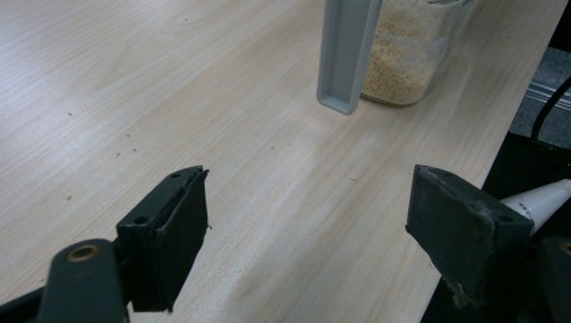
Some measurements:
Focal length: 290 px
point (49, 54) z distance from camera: 23.9 centimetres
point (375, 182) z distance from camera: 15.7 centimetres
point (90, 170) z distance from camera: 17.1 centimetres
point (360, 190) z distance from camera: 15.5 centimetres
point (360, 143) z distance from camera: 17.2 centimetres
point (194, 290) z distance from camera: 13.1 centimetres
